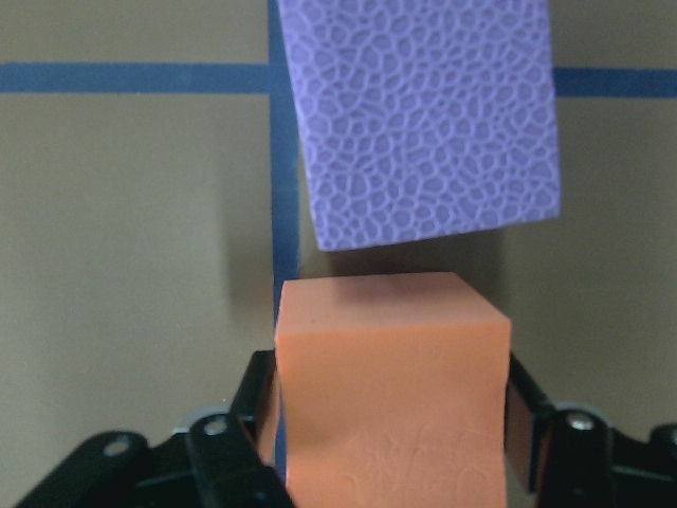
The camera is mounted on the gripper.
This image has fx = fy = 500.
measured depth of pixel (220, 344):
18.6 cm.
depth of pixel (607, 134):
17.5 cm.
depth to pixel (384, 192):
11.2 cm.
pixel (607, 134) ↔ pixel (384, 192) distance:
10.9 cm.
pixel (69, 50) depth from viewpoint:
16.4 cm.
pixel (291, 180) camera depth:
17.5 cm.
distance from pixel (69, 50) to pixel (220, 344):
11.4 cm.
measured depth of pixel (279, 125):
17.1 cm.
